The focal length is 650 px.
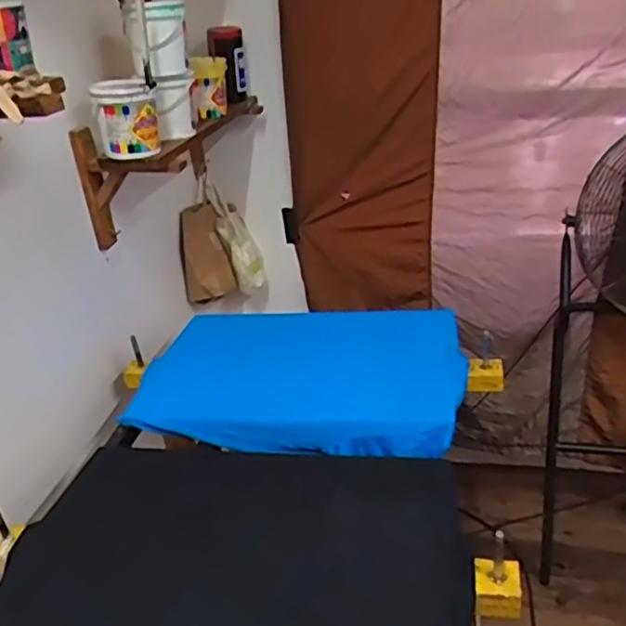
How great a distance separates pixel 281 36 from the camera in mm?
1728

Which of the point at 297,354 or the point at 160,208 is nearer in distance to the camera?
the point at 297,354

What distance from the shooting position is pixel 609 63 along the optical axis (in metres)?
1.425

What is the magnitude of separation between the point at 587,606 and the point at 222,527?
46.09 inches

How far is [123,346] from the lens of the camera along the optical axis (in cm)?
154.3

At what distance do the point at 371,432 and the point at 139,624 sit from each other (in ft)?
1.558

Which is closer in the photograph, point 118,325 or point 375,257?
point 118,325

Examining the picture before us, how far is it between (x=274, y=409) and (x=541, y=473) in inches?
49.24

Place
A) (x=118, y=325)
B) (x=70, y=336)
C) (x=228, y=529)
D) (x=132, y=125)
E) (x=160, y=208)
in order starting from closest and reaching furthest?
(x=228, y=529)
(x=132, y=125)
(x=70, y=336)
(x=118, y=325)
(x=160, y=208)

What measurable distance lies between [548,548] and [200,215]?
136.0 cm

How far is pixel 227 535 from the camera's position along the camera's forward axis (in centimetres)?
101.0

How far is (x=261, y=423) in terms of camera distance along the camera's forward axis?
1.207m

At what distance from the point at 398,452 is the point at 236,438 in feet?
0.998

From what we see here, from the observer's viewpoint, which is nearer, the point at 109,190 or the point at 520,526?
the point at 109,190

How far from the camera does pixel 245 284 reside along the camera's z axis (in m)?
1.993

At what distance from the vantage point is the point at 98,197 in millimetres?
1350

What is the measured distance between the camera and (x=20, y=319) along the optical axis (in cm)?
125.4

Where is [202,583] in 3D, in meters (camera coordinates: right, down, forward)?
(-0.167, 0.411, 0.990)

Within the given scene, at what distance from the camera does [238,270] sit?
6.482 feet

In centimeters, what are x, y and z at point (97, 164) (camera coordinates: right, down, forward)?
(-43.3, -29.8, 131.3)

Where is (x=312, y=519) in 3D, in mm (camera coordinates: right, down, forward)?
(-1, 322, 1017)

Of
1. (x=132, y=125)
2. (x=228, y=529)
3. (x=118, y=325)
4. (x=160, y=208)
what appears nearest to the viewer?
(x=228, y=529)

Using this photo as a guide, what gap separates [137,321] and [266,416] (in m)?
0.530
